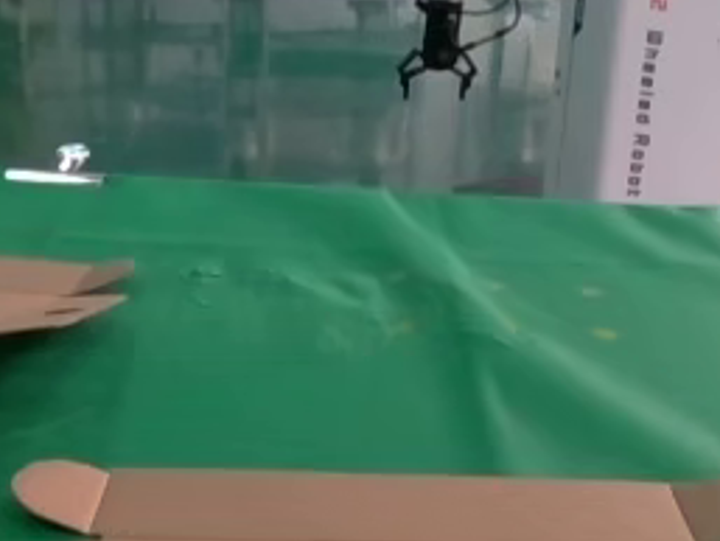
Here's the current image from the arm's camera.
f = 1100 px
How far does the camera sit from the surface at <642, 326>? ~640 mm
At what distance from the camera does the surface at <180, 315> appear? ~632 mm
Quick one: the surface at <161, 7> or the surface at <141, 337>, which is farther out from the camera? the surface at <161, 7>
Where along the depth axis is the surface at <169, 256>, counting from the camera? ~711 mm
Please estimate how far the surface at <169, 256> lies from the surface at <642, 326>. ~299 mm
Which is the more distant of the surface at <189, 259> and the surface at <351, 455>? the surface at <189, 259>
